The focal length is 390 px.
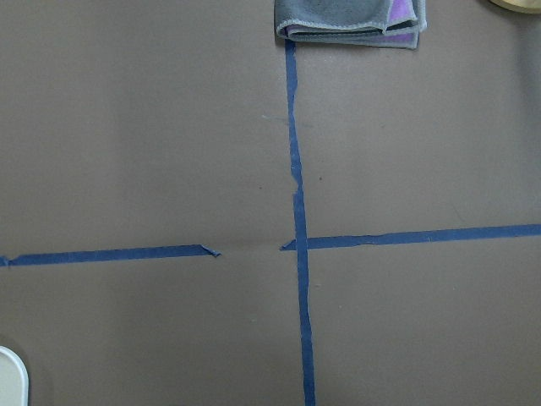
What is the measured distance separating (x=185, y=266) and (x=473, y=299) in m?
0.255

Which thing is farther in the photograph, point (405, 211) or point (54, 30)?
point (54, 30)

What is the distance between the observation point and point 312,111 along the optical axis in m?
0.359

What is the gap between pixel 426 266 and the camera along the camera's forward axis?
0.345 meters

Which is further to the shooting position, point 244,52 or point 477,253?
point 244,52

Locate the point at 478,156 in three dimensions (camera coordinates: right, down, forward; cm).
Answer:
(18.6, -4.1, 35.1)

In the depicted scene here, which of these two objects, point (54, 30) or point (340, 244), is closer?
point (340, 244)

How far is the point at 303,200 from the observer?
0.353m

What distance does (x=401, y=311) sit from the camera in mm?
342

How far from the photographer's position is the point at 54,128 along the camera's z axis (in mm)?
366

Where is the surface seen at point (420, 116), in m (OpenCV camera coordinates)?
(0.135, -0.078, 0.356)

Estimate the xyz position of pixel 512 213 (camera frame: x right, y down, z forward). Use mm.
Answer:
(214, 10, 346)

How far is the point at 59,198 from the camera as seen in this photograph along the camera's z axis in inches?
14.17

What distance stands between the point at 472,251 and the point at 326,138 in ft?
0.534

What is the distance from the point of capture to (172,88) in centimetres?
36.5

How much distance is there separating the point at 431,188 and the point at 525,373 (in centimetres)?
17.7

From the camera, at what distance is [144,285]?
13.81 inches

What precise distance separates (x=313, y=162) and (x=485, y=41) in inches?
7.68

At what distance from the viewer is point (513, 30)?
360 mm

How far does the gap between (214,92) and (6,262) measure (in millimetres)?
246

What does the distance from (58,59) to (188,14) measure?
13.0 centimetres
